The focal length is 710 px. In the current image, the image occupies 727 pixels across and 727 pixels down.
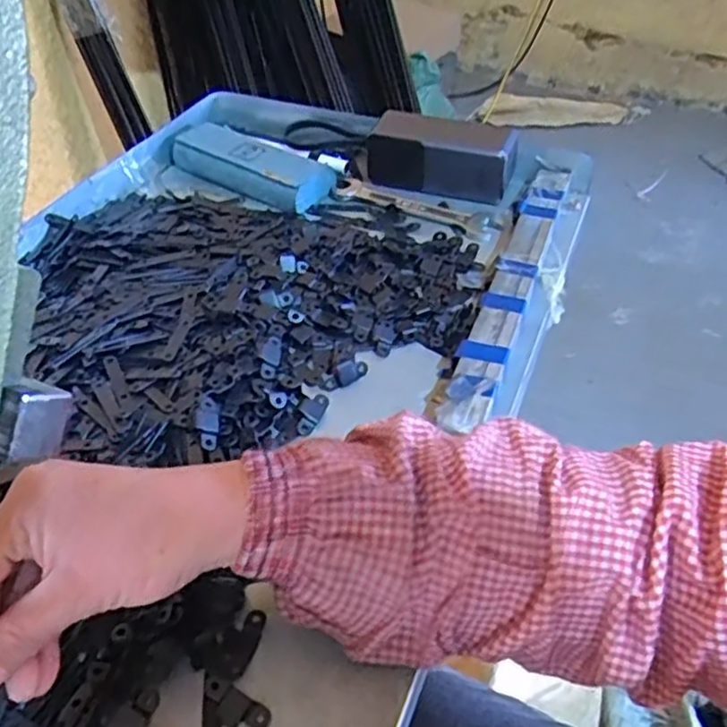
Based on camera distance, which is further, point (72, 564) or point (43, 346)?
point (43, 346)

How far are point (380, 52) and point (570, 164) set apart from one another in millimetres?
1212

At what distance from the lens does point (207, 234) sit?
1.958 ft

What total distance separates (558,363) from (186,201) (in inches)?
47.29

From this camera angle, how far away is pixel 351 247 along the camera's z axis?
1.884 ft

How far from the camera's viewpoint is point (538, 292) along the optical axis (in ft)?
1.784

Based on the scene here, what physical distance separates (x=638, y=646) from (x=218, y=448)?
0.820ft

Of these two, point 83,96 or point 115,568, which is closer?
point 115,568

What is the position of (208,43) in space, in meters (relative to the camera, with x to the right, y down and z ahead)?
(-0.346, -0.713, 1.579)

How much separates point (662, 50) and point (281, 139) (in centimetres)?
228.1

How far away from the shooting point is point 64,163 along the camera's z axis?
1.486 meters

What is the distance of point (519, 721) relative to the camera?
0.513 metres

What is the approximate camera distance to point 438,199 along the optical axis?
64.1cm

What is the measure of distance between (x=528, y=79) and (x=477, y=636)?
98.84 inches

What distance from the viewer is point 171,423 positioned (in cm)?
43.6

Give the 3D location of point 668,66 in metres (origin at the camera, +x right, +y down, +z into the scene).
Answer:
(1.080, -1.052, 2.512)

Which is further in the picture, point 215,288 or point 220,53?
point 220,53

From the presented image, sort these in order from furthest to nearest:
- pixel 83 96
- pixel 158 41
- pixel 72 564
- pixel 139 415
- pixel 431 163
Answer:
pixel 158 41, pixel 83 96, pixel 431 163, pixel 139 415, pixel 72 564

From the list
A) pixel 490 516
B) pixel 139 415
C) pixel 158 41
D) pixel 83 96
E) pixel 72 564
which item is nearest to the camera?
pixel 72 564

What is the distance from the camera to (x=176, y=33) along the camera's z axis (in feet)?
5.223

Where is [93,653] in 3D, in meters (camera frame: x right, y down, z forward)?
(-0.129, 0.138, 0.338)

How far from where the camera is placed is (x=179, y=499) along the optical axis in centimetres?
29.6

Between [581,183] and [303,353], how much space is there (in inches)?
12.85
